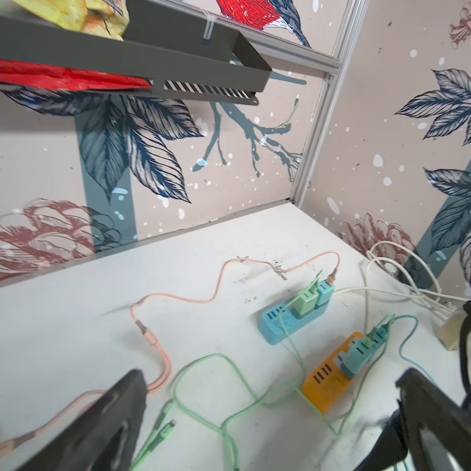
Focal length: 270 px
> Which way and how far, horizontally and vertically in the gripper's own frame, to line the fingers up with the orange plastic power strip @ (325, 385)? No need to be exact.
9 cm right and 30 cm down
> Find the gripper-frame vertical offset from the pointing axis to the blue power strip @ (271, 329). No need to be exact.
27 cm down
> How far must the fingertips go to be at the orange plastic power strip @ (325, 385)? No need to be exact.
Approximately 37 cm
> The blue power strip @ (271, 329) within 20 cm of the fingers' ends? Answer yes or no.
No
